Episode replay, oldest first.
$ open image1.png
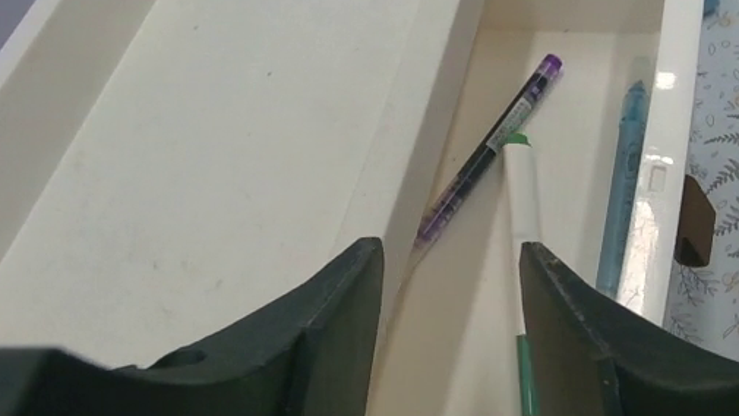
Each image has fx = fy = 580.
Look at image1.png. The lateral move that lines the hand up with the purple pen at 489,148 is 1.7 cm to the right.
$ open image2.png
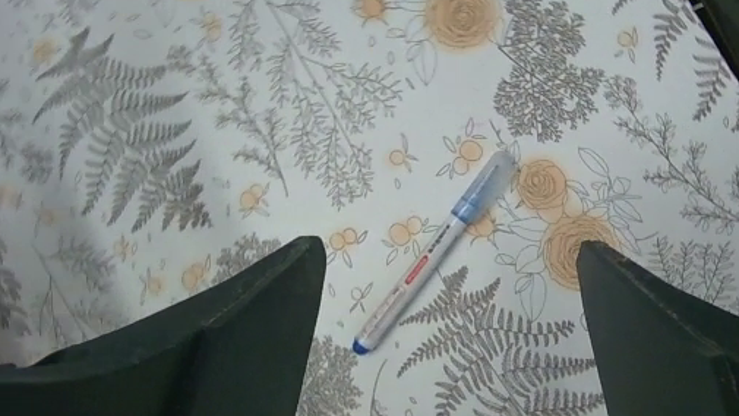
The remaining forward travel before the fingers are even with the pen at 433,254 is 8.5 cm.
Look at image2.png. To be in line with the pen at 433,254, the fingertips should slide 1.1 cm to the left.
